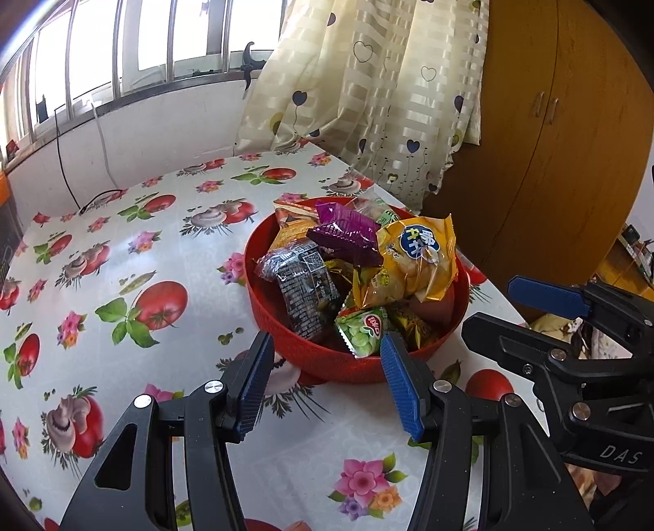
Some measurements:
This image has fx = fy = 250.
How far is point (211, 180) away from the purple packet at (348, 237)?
39.3 centimetres
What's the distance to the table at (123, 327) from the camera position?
19.9 centimetres
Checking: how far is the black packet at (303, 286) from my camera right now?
18.5 centimetres
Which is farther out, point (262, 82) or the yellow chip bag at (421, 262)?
point (262, 82)
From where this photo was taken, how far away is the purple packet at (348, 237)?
17.8 centimetres
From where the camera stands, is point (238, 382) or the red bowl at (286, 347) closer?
point (238, 382)
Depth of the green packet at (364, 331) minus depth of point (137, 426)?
11.7 centimetres
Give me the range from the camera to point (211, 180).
44.2 centimetres
